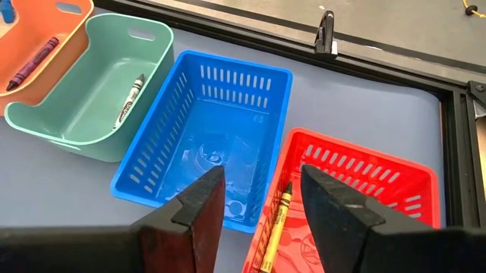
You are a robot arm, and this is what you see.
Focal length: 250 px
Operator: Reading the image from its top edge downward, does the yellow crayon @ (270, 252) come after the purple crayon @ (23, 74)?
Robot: yes
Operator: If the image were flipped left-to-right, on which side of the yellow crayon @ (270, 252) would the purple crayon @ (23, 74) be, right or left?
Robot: right
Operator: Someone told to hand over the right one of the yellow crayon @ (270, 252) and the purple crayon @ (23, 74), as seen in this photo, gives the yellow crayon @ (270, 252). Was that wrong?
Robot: no
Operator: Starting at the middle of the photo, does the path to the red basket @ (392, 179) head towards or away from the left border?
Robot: away from
